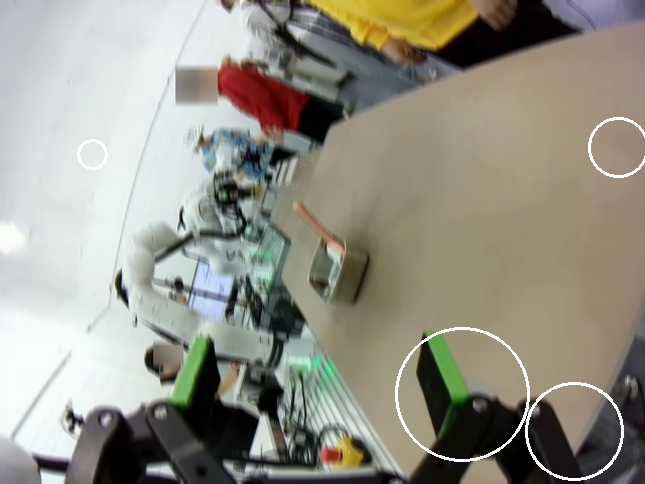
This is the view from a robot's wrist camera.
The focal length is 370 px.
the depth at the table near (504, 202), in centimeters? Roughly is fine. About 40 centimeters.
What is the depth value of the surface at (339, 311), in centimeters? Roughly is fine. About 77 centimeters.
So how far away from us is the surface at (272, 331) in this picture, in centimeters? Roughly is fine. About 232 centimeters.
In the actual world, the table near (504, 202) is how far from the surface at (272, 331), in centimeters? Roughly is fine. About 208 centimeters.
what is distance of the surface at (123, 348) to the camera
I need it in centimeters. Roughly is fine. About 387 centimeters.
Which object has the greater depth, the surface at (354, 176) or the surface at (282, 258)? The surface at (282, 258).
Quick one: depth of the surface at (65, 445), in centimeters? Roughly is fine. About 212 centimeters.
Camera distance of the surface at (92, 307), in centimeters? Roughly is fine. About 425 centimeters.
